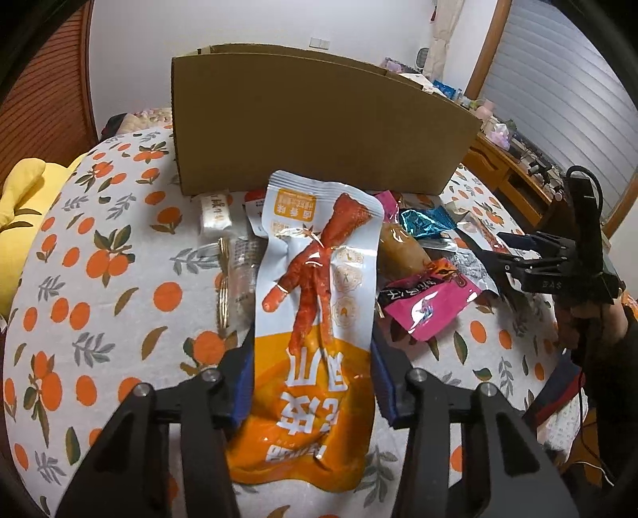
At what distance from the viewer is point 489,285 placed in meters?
0.184

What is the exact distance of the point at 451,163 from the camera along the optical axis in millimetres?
244

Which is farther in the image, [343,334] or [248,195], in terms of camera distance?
[248,195]

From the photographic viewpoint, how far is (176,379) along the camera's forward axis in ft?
0.346

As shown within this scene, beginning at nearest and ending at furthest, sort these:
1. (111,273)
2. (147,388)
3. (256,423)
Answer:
(147,388)
(256,423)
(111,273)

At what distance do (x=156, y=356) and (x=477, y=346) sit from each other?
8.89 inches

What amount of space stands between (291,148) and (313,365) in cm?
16.5

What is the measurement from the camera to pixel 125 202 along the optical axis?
172 millimetres

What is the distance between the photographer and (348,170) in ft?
0.727

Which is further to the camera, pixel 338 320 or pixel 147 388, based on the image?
pixel 338 320

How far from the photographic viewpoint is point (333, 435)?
0.085 metres

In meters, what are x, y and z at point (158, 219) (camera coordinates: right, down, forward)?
(-0.130, -0.037, 0.168)

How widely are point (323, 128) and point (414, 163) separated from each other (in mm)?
116

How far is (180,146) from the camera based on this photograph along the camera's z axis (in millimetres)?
151

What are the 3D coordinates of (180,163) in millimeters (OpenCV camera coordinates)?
(-110, -81, 163)

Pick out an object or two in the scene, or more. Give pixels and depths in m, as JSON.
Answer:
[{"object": "cardboard box", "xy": [310, 119], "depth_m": 0.166}, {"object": "orange-and-white chicken-foot pouch", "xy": [314, 318], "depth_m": 0.107}]

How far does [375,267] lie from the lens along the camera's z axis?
122 mm

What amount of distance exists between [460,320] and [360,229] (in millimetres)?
120
